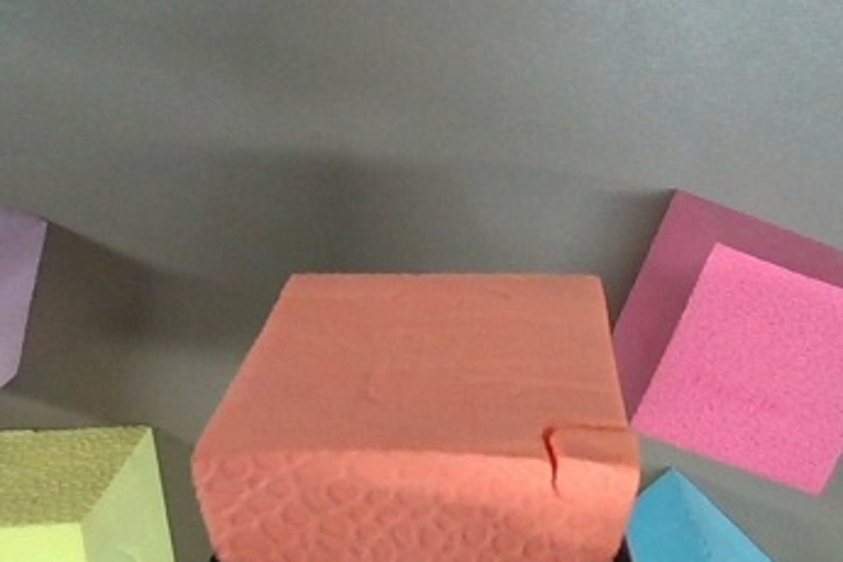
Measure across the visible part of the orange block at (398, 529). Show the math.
Real size: about 5.5 cm
Opposite edges: (206, 529), (624, 529)
Size in the image = 624 - 206 = 418 px
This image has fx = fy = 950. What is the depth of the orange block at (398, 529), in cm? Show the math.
Distance = focal length * real size / size in the image = 950 * 5.5 / 418 = 12.5 cm
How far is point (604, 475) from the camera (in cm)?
11.9
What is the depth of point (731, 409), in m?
0.261
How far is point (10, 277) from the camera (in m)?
0.299
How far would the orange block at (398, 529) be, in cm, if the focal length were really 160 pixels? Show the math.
Distance = focal length * real size / size in the image = 160 * 5.5 / 418 = 2.1 cm
